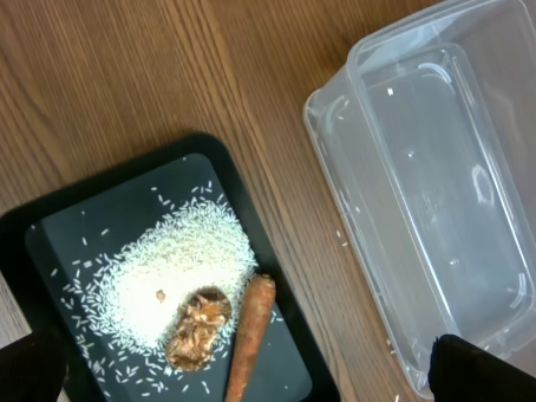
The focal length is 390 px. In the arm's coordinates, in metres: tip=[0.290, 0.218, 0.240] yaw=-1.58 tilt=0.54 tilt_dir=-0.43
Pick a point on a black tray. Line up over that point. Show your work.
Black tray: at (41, 229)
Going straight down, the gripper lands at: (180, 260)
Gap right in the picture ≈ -0.111 m
Gap up in the picture ≈ 0.025 m
Picture right, in the arm's axes = (cos(yaw), sin(yaw)) = (cos(-1.58), sin(-1.58)) = (-0.009, -1.000)
Picture up, in the arm's axes = (-sin(yaw), cos(yaw)) = (1.000, -0.009)
Move = gap right × picture right + gap up × picture up = -0.111 × (-0.009, -1.000) + 0.025 × (1.000, -0.009) = (0.026, 0.111) m
Goal = tip + move = (0.290, 0.218) + (0.026, 0.111) = (0.316, 0.329) m
Distance to move = √(0.026² + 0.111²) = 0.114 m
Lined up before the move (within 0.02 m)? 0.114 ≥ 0.02, so no
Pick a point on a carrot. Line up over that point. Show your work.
Carrot: at (262, 290)
Going straight down, the gripper lands at: (180, 260)
Gap right in the picture ≈ 0.067 m
Gap up in the picture ≈ -0.023 m
Picture right, in the arm's axes = (cos(yaw), sin(yaw)) = (cos(-1.58), sin(-1.58)) = (-0.009, -1.000)
Picture up, in the arm's axes = (-sin(yaw), cos(yaw)) = (1.000, -0.009)
Move = gap right × picture right + gap up × picture up = 0.067 × (-0.009, -1.000) + (-0.023) × (1.000, -0.009) = (-0.024, -0.067) m
Goal = tip + move = (0.290, 0.218) + (-0.024, -0.067) = (0.266, 0.151) m
Distance to move = √((-0.024)² + (-0.067)²) = 0.071 m
Lined up before the move (within 0.02 m)? 0.071 ≥ 0.02, so no
